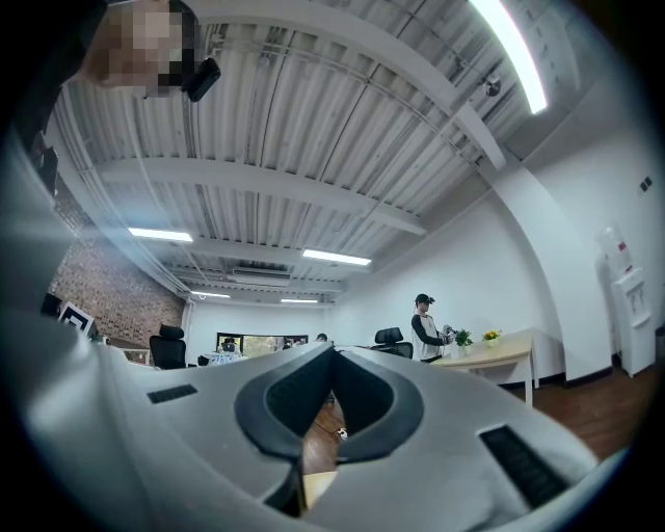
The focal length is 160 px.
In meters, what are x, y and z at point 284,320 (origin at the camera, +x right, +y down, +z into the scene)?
(-1.511, 1.767, 4.462)

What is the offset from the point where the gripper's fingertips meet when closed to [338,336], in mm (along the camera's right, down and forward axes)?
(132, 2249, 4502)

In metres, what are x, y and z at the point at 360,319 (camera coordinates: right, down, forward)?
(0.652, 1.448, 3.797)

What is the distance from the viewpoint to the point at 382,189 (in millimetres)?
1966

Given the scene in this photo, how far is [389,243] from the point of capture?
3.151 m

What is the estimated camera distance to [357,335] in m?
3.784

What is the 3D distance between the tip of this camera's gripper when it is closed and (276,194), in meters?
1.793

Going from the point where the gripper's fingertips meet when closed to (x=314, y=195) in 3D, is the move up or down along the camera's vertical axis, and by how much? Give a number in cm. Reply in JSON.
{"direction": "up", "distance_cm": 79.5}

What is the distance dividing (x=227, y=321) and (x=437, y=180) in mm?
5719

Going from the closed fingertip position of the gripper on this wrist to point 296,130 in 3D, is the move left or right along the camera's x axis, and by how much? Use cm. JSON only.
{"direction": "left", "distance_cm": 35.1}

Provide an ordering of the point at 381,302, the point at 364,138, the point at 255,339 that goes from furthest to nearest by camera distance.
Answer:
1. the point at 255,339
2. the point at 381,302
3. the point at 364,138

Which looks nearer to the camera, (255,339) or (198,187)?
(198,187)

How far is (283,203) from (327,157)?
869mm

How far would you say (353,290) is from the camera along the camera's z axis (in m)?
4.223

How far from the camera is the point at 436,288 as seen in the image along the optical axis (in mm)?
2162

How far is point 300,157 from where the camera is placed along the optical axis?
58.23 inches

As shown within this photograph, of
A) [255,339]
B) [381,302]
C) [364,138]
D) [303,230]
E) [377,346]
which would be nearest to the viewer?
[364,138]

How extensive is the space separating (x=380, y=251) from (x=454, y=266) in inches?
63.59

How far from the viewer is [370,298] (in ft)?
11.699

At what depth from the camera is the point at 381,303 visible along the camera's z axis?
10.514 ft

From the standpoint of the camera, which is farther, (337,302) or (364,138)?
(337,302)

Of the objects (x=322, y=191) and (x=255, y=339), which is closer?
(x=322, y=191)

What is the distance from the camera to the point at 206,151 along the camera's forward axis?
1182 millimetres

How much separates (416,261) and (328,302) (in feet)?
9.681

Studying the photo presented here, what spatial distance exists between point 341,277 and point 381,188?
303.6 centimetres

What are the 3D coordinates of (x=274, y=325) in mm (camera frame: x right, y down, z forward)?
(-1753, 1880, 4288)

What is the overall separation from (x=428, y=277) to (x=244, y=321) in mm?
4692
